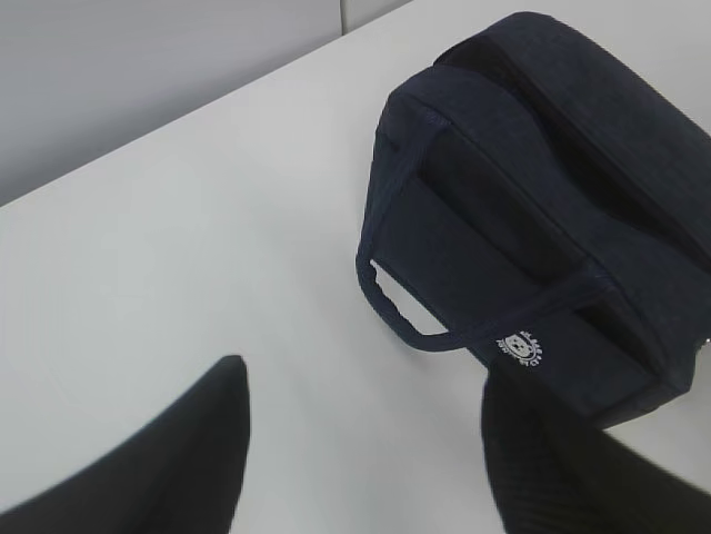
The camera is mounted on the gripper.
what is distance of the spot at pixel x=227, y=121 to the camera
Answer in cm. 52.2 centimetres.
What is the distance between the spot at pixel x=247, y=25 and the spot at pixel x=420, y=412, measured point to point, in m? 0.381 metres.
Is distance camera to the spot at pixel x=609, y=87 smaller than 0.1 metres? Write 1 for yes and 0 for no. 0
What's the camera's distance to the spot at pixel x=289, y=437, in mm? 392 millimetres.
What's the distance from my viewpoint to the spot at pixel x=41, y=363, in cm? 42.3 centimetres.
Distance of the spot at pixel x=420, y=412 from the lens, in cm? 39.7 centimetres.
